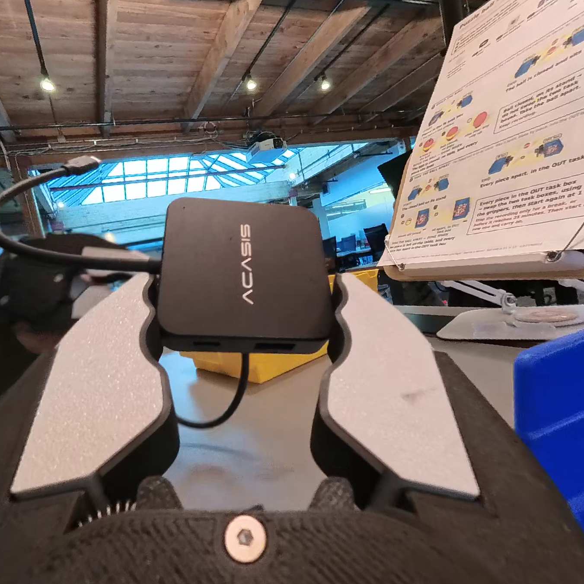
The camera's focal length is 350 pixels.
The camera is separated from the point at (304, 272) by 12.9 cm.
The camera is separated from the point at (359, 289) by 11.9 cm.
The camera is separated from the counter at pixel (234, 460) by 27.7 cm.
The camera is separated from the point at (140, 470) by 6.5 cm.
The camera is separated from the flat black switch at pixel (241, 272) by 12.2 cm.
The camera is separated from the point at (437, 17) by 445.9 cm.
